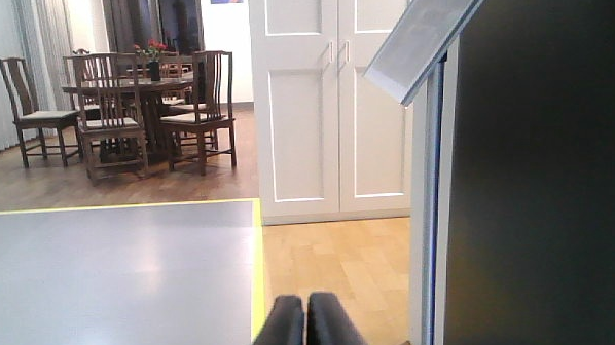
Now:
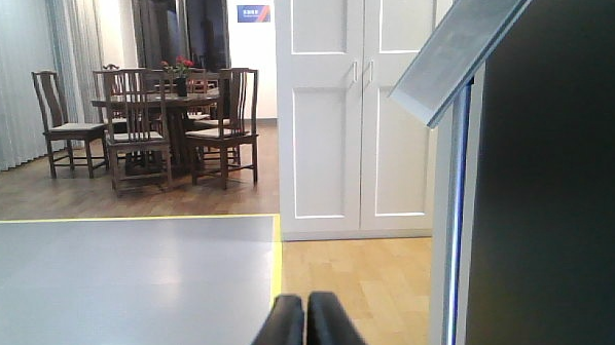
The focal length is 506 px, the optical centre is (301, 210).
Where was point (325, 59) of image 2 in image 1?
[300, 39]
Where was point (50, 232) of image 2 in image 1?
[25, 223]
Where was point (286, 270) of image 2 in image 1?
[268, 254]
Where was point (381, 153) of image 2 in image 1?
[358, 134]
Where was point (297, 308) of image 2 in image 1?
on the gripper
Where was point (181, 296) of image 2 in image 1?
[162, 283]
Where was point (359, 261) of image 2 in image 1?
[340, 242]
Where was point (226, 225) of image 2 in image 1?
[206, 211]
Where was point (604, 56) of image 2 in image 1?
[575, 31]
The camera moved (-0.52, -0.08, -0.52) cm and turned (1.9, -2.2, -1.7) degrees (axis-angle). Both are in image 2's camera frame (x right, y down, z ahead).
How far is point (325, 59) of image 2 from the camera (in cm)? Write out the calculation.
In image 1: (300, 39)
Lens distortion: small
Corrected for the turn = (300, 39) rotated by (-1.9, 2.2, 1.7) degrees = (324, 58)
Shift in x = 324 - 325 = -1 px, too small to triangulate
Depth: about 251.7 cm
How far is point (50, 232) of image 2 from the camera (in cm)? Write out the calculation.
In image 1: (25, 223)
Lens distortion: small
Corrected for the turn = (25, 223) rotated by (-1.9, 2.2, 1.7) degrees = (49, 232)
Shift in x = 49 - 50 = -1 px, too small to triangulate
Depth: about 315.2 cm
